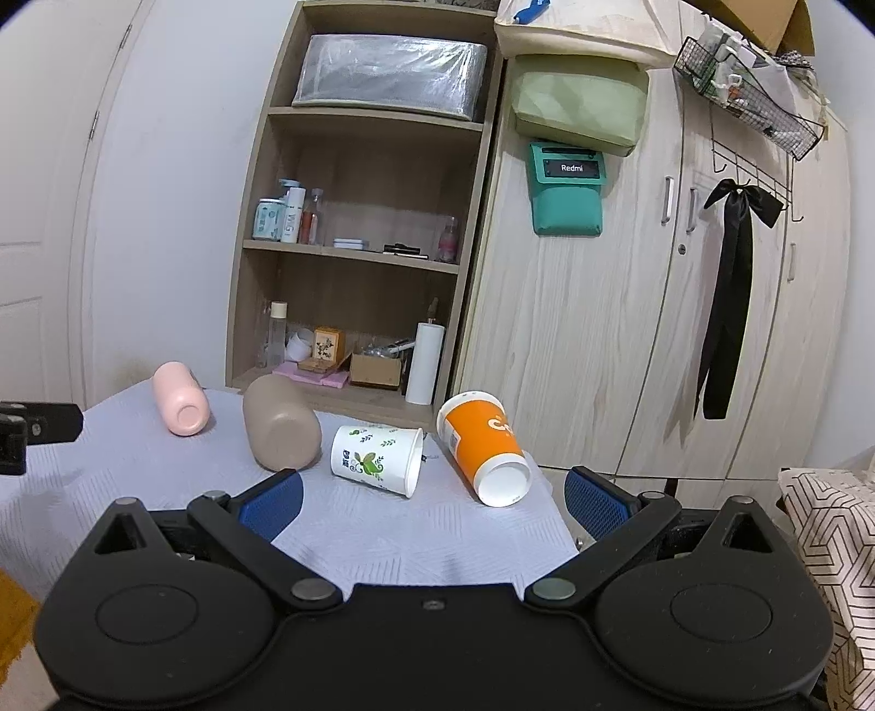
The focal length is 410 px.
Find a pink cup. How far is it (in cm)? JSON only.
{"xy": [184, 406], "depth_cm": 39.1}
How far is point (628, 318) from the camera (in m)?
0.740
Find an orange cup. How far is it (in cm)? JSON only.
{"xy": [472, 420], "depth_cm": 45.9}
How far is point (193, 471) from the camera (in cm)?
35.1
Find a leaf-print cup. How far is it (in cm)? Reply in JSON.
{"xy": [378, 455], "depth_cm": 37.6}
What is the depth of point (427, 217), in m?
1.017
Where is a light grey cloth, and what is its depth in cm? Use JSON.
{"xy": [354, 531], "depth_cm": 32.8}
